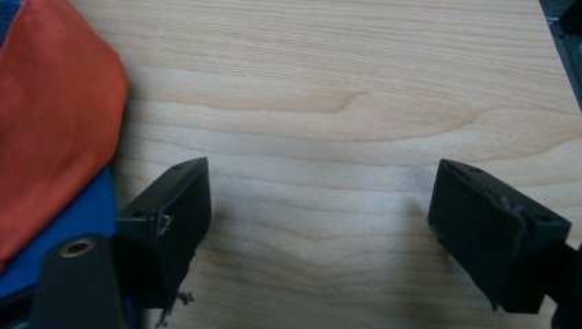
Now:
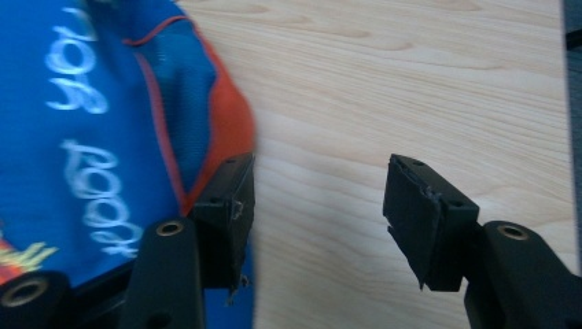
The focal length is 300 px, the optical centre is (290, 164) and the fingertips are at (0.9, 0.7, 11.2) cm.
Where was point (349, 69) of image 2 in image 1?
[265, 3]
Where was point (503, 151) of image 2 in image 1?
[478, 68]
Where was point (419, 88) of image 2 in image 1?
[358, 12]
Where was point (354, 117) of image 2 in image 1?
[279, 56]
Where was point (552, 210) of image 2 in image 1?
[558, 128]
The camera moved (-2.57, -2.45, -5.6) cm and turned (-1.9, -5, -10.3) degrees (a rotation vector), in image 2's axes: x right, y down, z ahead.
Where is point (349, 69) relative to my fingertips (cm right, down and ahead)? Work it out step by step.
Same point in image 1: (265, 3)
Lens distortion: small
Without the rotation = (265, 3) rotated by (1.9, 5, 10.3) degrees = (322, -10)
Disparity in y = -10 - 69 = -79 px
Pixels from centre = -10 - 164 = -174 px
Depth = (focal length * move down - pixels from centre * move ahead) / disparity = (300 * (-2.45) - (-174) * (-5.6)) / (-79) = (-735 - 974.4) / (-79) = -1709.4 / (-79) = 21.6 cm
Right of the camera = (x - centre x) * depth / focal length = (349 - 290) * 21.6 / 300 = 4.2 cm
Down from the camera = (y - centre y) * depth / focal length = (69 - 164) * 21.6 / 300 = -6.8 cm
From the fingertips = (right, down, depth) - fingertips = (4.2, -6.8, 21.6) - (0.9, 0.7, 11.2) = (3.3, -7.5, 10.4) cm
If I closed now, would that point be between the fingertips? no
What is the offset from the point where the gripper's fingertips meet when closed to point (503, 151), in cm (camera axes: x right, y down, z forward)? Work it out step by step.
Same point in image 1: (478, 68)
Lens distortion: small
Without the rotation = (478, 68) rotated by (1.9, 5, 10.3) degrees = (535, 91)
Disparity in y = 91 - 151 = -60 px
Pixels from centre = 91 - 164 = -73 px
Depth = (focal length * move down - pixels from centre * move ahead) / disparity = (300 * (-2.45) - (-73) * (-5.6)) / (-60) = (-735 - 408.8) / (-60) = -1143.8 / (-60) = 19.1 cm
Right of the camera = (x - centre x) * depth / focal length = (503 - 290) * 19.1 / 300 = 13.6 cm
Down from the camera = (y - centre y) * depth / focal length = (151 - 164) * 19.1 / 300 = -0.8 cm
From the fingertips = (right, down, depth) - fingertips = (13.6, -0.8, 19.1) - (0.9, 0.7, 11.2) = (12.7, -1.5, 7.9) cm
If I closed now, would that point be between the fingertips? no
